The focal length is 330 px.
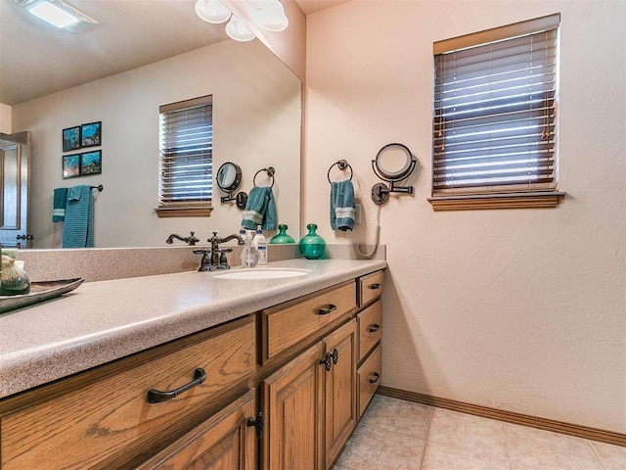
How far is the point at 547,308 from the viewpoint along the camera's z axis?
1.64 m

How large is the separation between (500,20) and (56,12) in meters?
1.94

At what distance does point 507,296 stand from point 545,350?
11.9 inches

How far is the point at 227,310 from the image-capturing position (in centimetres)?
69

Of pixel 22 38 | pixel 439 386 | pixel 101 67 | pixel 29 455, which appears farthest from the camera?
pixel 439 386

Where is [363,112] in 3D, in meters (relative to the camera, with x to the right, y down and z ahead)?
(0.31, -0.76, 2.05)

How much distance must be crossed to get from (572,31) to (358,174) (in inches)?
48.3

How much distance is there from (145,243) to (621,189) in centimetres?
203

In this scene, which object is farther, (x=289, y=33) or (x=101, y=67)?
(x=289, y=33)

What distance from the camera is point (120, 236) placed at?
3.51 ft

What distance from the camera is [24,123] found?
79 centimetres

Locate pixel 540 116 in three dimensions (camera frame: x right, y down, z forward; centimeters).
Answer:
(115, -60, 167)

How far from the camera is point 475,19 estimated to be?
5.85ft

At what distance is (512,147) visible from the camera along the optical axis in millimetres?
1726

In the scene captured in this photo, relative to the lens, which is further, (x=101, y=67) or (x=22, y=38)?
(x=101, y=67)

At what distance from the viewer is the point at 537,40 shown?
170cm

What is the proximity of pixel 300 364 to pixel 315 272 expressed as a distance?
0.40 m

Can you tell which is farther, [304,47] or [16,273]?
[304,47]

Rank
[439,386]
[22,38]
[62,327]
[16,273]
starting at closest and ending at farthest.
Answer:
1. [62,327]
2. [16,273]
3. [22,38]
4. [439,386]

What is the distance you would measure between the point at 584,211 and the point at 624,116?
17.9 inches

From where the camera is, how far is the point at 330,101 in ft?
7.09

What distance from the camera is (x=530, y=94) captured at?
5.57 feet

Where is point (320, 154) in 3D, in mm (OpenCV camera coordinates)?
(48, -528, 2172)
